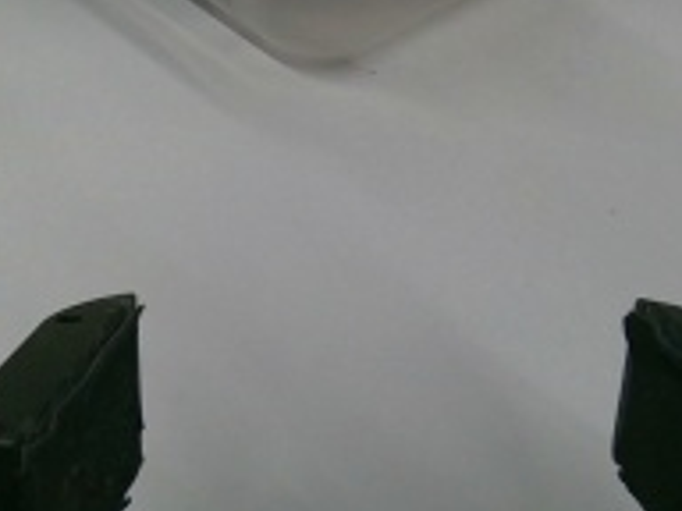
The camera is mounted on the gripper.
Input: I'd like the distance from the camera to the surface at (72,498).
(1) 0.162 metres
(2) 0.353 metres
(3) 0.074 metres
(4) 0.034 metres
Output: 3
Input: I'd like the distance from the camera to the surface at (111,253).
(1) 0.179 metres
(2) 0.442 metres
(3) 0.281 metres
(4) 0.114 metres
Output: 1
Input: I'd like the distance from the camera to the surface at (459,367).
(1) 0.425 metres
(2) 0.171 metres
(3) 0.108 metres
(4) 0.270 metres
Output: 2
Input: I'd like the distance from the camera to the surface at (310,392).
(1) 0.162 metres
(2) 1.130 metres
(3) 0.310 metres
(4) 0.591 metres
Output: 1
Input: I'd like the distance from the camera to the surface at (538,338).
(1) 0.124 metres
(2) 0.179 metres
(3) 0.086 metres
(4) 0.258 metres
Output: 2
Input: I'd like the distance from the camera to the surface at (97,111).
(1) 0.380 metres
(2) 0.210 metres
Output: 2
